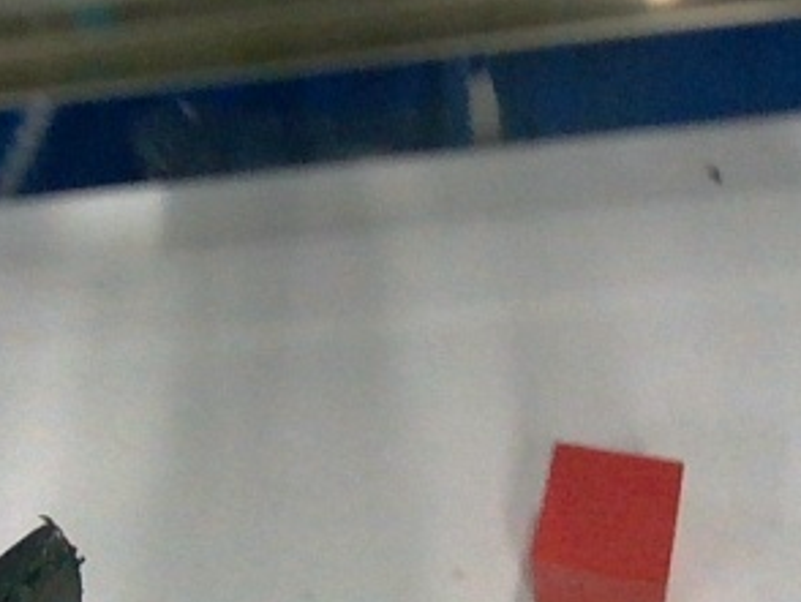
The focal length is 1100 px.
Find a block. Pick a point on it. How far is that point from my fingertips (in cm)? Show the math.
Where the fingertips would meet: at (535, 580), depth ≈ 10.1 cm
Block: at (606, 535), depth ≈ 28.2 cm
Ahead = object depth - fingertip depth = 28.2 - 10.1 = 18.1 cm
Right of the fingertips ≈ 3.4 cm
Down from the fingertips ≈ 2.9 cm
Distance = √(ahead² + right² + down²) = √(18.1² + 3.4² + 2.9²) = 18.6 cm
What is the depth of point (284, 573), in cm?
32.2
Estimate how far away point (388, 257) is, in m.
0.393
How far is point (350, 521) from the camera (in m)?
0.330
